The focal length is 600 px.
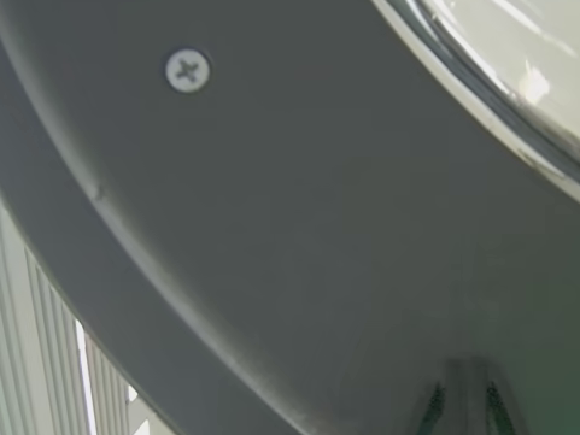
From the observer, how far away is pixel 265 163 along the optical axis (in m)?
0.12

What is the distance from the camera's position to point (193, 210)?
120mm

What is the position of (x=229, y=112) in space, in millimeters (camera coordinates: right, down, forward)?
(-10, -19, 120)

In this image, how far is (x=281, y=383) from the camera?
0.364ft

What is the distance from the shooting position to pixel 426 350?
10.7 cm

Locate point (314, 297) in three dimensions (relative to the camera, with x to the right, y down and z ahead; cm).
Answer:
(0.4, 1.5, 11.3)

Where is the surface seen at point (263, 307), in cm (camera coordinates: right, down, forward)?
(-0.5, 1.7, 11.5)

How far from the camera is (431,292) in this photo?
10.9 centimetres

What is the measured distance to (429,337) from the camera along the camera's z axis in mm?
107

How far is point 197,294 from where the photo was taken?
0.12 meters

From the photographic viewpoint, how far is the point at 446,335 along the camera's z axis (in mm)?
107

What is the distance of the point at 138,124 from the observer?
12.5 centimetres
